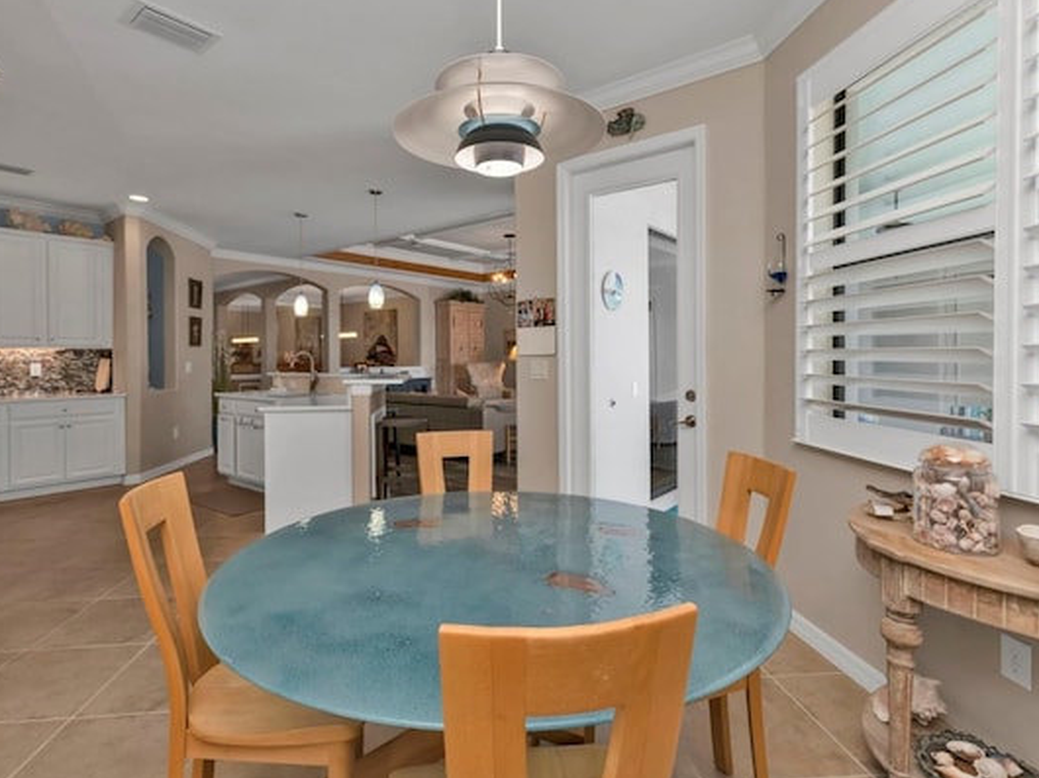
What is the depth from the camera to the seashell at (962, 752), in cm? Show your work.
Opposite edges: (947, 741), (982, 757)
Actual span across the view ≈ 10.1 cm
Span in the image = √((982 - 947)² + (757 - 741)²) = 38 px
Focal length ≈ 590 px
Depth = focal length · actual span / span in the image = 590 · 10.1 / 38 = 156.8 cm
